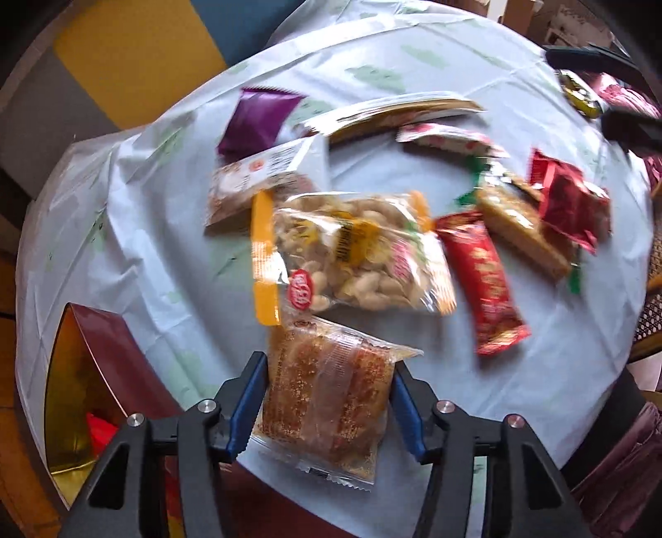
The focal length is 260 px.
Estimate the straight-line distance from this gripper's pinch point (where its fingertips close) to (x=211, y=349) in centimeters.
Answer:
6.9

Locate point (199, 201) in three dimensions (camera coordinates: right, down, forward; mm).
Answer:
(-90, -62, 159)

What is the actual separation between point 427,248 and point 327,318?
62mm

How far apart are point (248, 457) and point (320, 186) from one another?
167 mm

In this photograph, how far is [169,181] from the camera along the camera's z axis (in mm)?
167

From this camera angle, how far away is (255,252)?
12.0cm

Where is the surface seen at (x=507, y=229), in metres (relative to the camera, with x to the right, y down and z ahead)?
(0.107, -0.035, 0.119)

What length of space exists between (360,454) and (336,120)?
0.650 ft

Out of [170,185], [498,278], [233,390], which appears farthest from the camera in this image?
[170,185]

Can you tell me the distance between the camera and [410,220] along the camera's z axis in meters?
0.12

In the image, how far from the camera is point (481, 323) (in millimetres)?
109

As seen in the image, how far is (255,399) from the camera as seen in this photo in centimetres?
9.0

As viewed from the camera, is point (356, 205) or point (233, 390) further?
point (356, 205)

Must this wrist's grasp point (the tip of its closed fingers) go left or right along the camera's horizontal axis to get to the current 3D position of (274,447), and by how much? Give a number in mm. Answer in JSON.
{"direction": "left", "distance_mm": 23}

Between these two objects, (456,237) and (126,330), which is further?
(126,330)

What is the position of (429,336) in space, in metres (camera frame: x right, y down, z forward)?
(0.055, 0.025, 0.125)

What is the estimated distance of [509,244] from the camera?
0.13 metres

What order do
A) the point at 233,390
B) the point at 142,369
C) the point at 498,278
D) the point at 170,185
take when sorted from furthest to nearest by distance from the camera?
the point at 170,185
the point at 142,369
the point at 498,278
the point at 233,390

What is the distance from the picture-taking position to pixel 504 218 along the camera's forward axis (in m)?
0.12

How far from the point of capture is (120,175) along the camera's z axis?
17.9cm

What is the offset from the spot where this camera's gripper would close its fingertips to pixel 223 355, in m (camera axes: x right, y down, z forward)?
(-0.059, 0.004, 0.006)

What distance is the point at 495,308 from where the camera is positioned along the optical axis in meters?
0.11

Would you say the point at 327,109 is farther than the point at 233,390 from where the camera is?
Yes

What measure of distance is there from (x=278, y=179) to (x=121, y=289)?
151mm

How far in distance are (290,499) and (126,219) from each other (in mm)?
252

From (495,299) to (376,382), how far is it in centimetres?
7.4

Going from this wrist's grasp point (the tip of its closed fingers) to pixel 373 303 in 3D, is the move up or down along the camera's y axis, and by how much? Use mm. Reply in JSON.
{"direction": "up", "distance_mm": 28}
